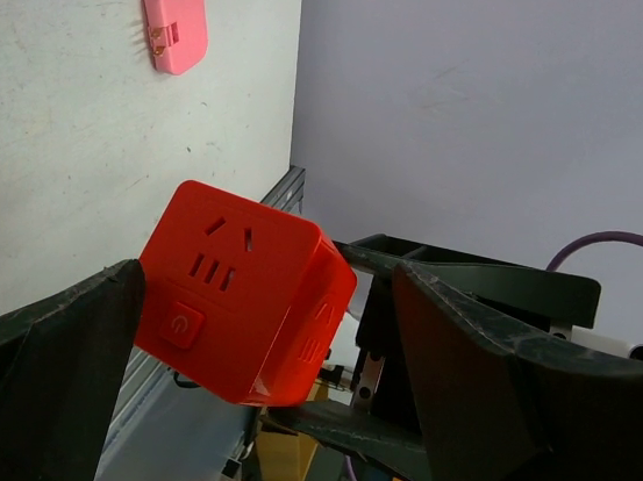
Query: Are my fingertips within 10 cm of the pink adapter? Write 1 for yes and 0 for no.
Result: 0
